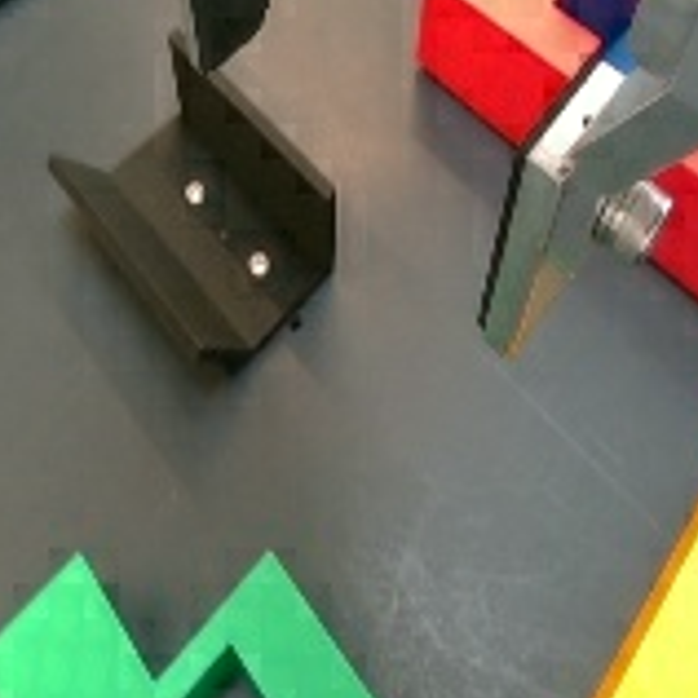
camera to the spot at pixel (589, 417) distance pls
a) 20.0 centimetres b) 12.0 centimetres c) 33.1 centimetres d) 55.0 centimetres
c
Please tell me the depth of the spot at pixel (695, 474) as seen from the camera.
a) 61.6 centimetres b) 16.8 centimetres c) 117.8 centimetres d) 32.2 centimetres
d
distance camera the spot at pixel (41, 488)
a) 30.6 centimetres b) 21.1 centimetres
a
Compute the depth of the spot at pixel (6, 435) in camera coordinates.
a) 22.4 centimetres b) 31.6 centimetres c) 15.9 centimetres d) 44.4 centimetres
b
